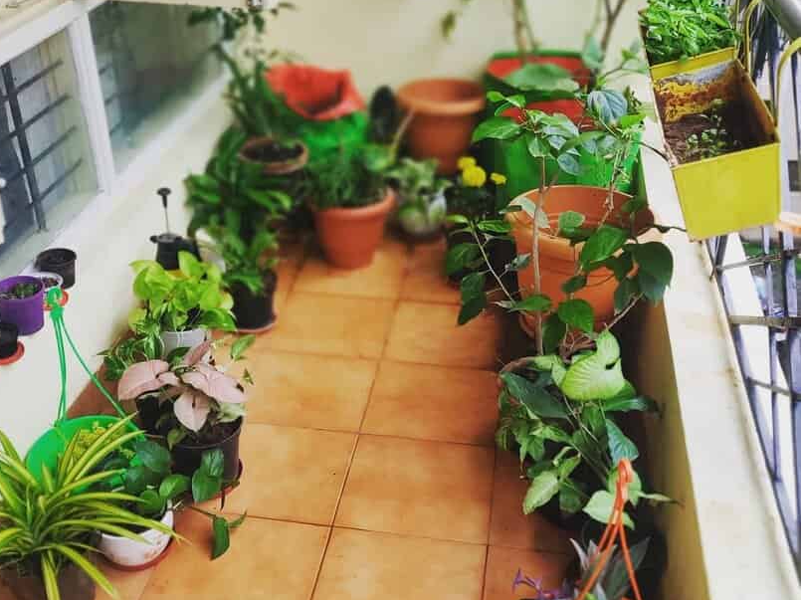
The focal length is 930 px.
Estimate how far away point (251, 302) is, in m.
3.14
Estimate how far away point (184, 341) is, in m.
2.60
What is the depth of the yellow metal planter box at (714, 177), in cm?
160.6
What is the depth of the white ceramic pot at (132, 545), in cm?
225.4
